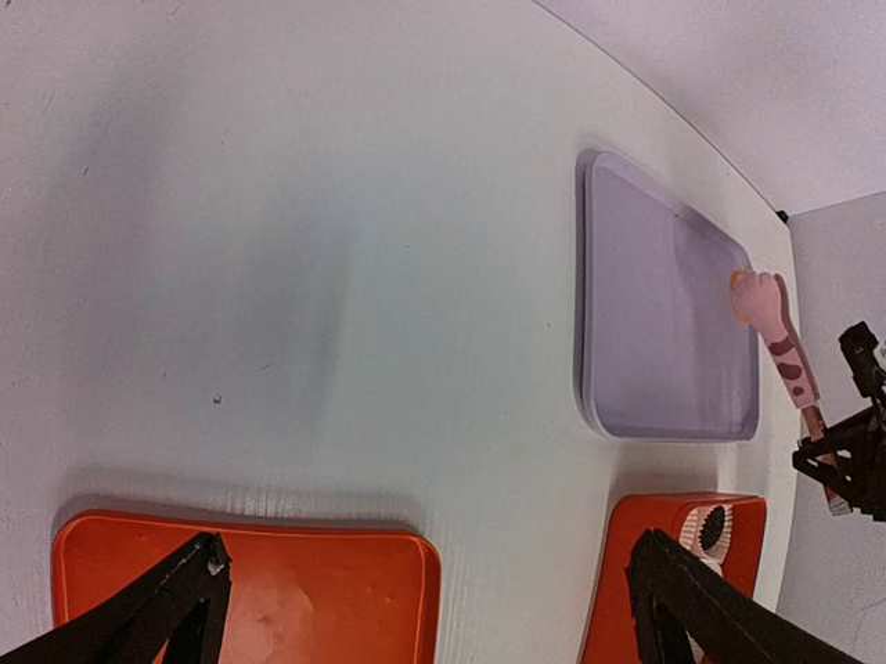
### Move the end effector until it points at the orange lid located at (x=319, y=595) — how far in each direction, sideways and vertical (inches)? Roughly is fine. Just the number. Positive means left and up.
[2, -5]

### If the end effector travels 1.1 inches straight along where it's pointed, does it stop short of the orange lid located at (x=319, y=595)? Yes or no?
yes

### the depth at the lilac tray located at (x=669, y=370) (inches)? Roughly is fine. Just the number.
14

### Must the jaws be moved left so they line up with the lilac tray? Yes or no?
no

